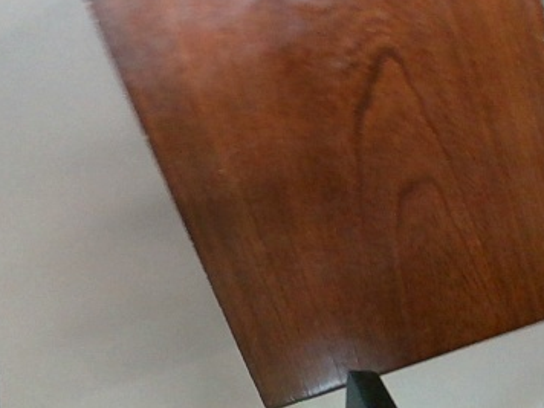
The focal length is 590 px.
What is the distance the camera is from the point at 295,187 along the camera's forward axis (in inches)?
15.34

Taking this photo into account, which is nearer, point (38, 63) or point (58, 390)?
point (38, 63)

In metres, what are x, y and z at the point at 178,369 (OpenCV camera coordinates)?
(-0.109, 0.188, 0.685)

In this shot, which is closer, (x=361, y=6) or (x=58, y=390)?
(x=361, y=6)

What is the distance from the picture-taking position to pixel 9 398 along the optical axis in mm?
676

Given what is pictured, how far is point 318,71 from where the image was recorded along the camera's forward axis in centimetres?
36.3

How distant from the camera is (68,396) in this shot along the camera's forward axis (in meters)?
0.684

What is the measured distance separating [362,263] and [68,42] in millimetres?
339

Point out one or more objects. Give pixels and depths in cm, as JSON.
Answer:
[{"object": "box", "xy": [361, 141], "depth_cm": 38.3}]

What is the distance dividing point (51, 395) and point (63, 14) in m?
0.433

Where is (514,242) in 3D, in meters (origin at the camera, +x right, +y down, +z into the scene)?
(0.164, 0.025, 0.423)

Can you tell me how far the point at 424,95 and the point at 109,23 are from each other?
0.199 m

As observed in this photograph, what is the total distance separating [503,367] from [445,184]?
1.351ft

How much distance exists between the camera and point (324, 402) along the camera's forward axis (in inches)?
28.50

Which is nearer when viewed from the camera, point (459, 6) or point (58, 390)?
point (459, 6)

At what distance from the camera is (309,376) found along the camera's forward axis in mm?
447

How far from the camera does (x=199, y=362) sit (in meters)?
0.685

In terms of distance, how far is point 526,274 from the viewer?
0.434 meters
